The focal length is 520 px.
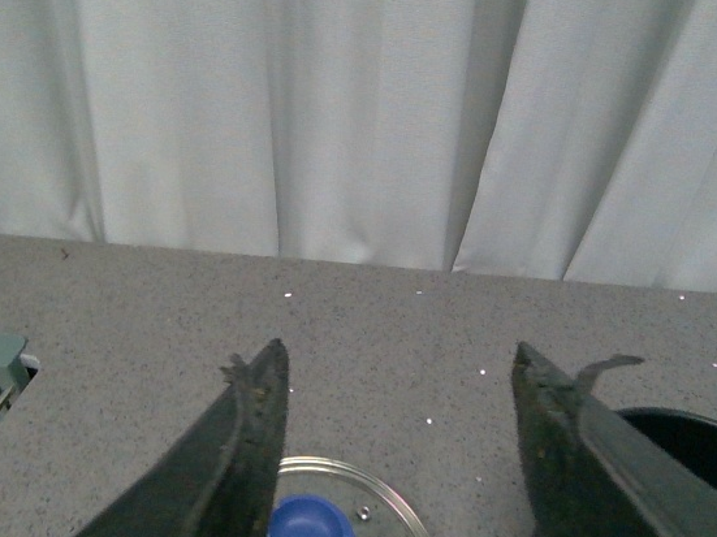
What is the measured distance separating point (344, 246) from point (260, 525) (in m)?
0.502

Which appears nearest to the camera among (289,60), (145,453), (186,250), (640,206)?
(145,453)

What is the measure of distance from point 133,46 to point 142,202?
0.165 metres

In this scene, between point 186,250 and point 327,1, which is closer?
point 327,1

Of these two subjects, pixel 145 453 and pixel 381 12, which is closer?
pixel 145 453

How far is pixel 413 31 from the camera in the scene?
1.434 ft

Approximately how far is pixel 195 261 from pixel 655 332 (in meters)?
0.485

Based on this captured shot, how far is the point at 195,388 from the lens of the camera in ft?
1.406

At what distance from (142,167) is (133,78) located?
3.61 inches

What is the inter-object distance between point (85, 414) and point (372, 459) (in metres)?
0.227

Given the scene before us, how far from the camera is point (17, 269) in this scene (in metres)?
0.544

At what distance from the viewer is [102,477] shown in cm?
35.8

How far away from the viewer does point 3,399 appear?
0.438m

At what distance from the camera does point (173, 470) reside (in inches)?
2.58

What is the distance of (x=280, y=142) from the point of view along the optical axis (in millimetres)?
523

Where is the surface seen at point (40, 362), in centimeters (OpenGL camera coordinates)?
(-27.6, -8.2, -44.3)

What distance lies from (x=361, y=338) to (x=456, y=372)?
0.092 metres

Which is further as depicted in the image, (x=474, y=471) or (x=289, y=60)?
(x=289, y=60)

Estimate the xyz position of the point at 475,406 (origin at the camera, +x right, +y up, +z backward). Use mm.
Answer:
(97, -114, -433)

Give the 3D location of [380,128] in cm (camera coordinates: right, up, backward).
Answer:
(2.1, 13.3, -49.1)

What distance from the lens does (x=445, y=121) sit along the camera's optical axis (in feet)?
1.572

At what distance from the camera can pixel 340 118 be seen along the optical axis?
497mm

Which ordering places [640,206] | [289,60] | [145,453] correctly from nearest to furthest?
[145,453]
[289,60]
[640,206]
